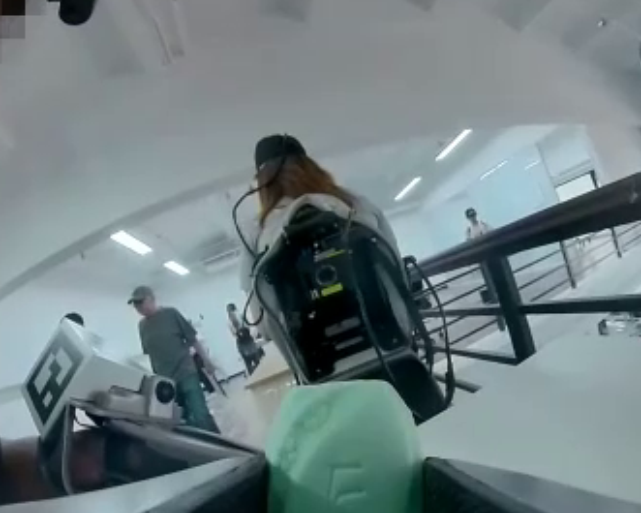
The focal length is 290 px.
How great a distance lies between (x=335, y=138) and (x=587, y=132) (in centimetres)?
441.7

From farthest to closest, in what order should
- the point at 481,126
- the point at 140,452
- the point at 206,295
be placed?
the point at 206,295 → the point at 481,126 → the point at 140,452

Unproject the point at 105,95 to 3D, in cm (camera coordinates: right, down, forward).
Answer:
(-188.9, -150.8, 225.5)

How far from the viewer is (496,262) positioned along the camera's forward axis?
79.6cm

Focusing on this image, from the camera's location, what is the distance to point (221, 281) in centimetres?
618.7

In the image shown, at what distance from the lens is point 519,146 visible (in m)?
5.087

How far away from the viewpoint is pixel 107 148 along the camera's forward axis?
2225 mm

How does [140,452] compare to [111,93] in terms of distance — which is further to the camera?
[111,93]

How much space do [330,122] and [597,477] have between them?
2796 mm

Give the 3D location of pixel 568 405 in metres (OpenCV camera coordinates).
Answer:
(0.332, 0.182, 0.277)

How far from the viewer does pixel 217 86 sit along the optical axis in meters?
2.440

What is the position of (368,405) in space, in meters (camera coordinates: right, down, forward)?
(0.016, 0.049, 0.087)

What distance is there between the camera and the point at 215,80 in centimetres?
244.2

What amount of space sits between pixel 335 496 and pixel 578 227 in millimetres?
733

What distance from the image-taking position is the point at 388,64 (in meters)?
2.774

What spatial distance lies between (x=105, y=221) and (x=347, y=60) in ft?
8.419

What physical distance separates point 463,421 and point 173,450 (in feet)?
1.332

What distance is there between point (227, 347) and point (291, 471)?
654.9 cm

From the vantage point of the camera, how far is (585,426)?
223 millimetres

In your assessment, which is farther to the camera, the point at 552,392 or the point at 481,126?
the point at 481,126

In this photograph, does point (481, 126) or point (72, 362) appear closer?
point (72, 362)

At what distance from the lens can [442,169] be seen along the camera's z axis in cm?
600.1

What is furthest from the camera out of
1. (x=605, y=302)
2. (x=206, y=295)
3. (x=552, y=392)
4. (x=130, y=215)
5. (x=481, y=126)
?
(x=206, y=295)
